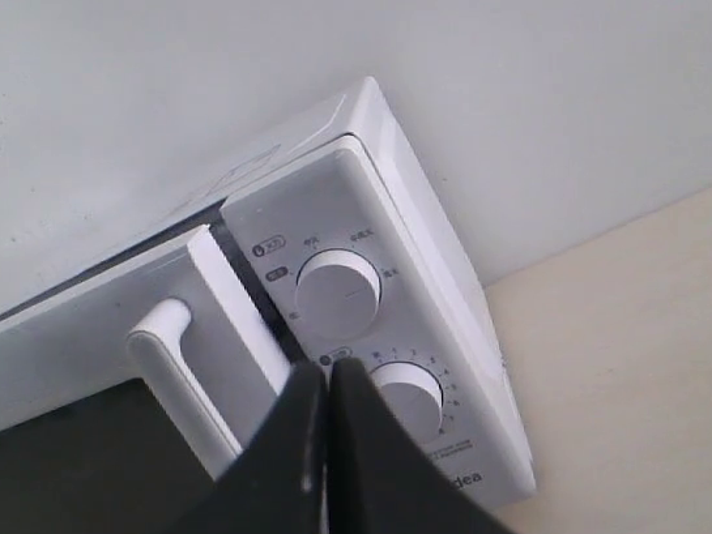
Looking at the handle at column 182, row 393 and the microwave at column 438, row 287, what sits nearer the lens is the handle.
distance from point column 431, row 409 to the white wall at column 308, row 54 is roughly 15.2 inches
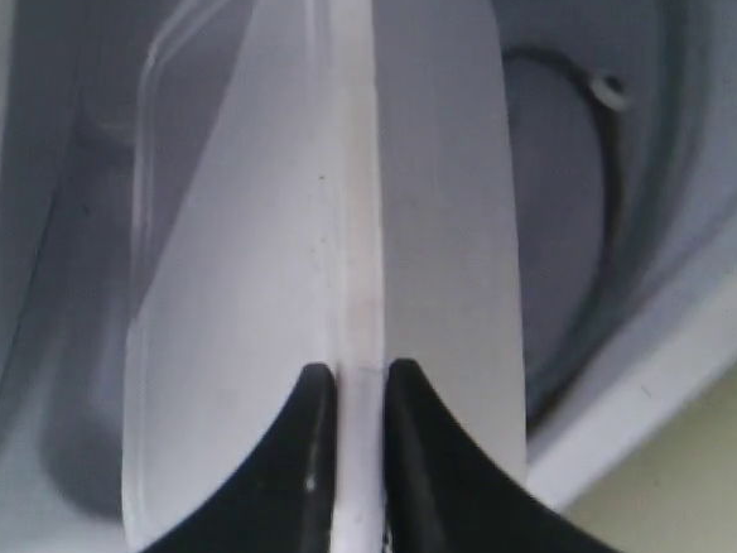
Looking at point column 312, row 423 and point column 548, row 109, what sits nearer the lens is point column 312, row 423.
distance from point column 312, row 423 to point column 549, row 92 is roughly 7.1 inches
